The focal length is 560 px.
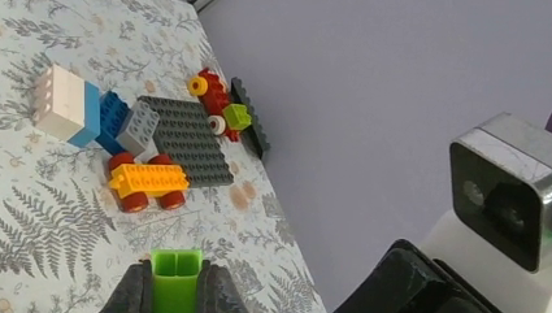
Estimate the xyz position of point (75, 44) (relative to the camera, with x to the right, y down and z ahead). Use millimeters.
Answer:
(-238, -133, 650)

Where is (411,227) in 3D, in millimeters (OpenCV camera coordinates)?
(194, 106, 848)

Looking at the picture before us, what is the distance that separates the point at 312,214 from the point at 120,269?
1.432 feet

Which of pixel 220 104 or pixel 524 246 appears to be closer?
pixel 524 246

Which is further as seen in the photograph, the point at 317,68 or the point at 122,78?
the point at 317,68

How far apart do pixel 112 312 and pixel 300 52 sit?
859 mm

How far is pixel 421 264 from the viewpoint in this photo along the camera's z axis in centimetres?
21.3

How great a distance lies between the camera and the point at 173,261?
13.4 centimetres

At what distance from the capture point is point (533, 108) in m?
0.784

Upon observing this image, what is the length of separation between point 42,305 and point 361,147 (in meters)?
0.566

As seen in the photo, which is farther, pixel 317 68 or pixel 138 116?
pixel 317 68

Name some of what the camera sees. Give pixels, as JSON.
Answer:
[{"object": "bright green cap", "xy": [174, 294]}]

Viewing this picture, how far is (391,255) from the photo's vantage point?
0.217 m

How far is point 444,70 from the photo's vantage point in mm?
834

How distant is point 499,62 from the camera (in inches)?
31.65

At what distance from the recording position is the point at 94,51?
2.216 feet

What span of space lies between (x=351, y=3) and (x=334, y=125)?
0.606ft

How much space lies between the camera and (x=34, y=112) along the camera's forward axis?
1.772 ft
